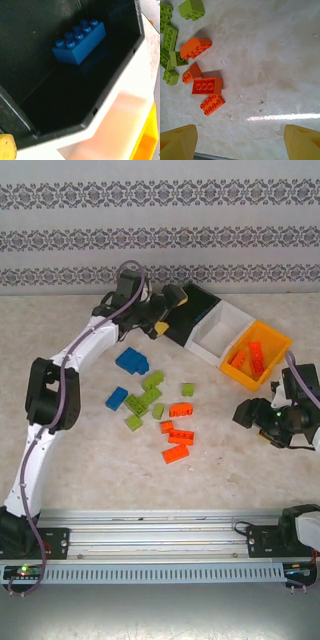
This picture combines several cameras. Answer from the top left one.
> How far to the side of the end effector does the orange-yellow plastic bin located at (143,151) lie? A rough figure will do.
Right 66 mm.
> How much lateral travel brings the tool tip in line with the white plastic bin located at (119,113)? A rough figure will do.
Right 15 mm.
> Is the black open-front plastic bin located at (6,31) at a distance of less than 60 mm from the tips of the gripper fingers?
No.
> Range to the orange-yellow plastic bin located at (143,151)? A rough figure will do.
Roughly 371 mm.
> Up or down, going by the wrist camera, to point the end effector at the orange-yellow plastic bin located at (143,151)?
Down.
